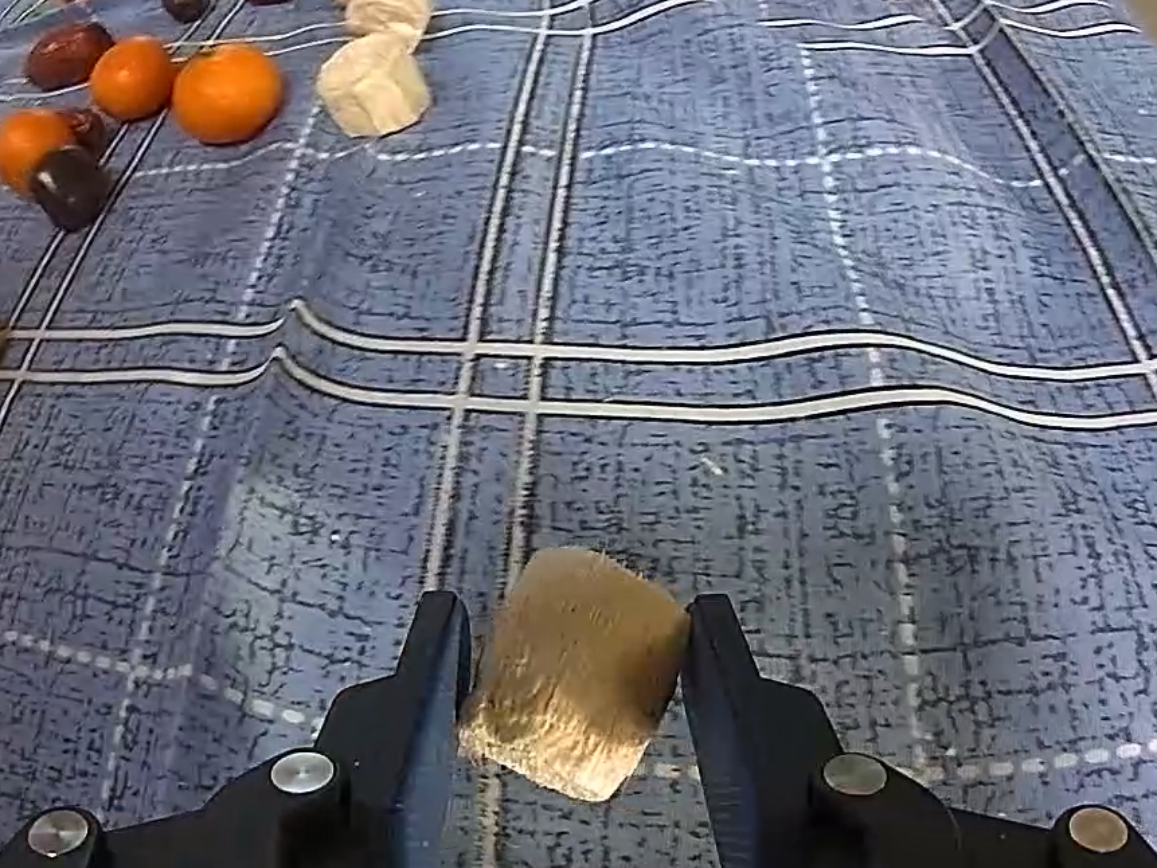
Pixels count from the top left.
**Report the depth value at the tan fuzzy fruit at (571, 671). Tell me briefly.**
Around 10.4cm.

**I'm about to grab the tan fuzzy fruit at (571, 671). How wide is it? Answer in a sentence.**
It's about 2.7cm across.

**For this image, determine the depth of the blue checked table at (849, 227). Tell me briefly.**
Maybe 19.6cm.

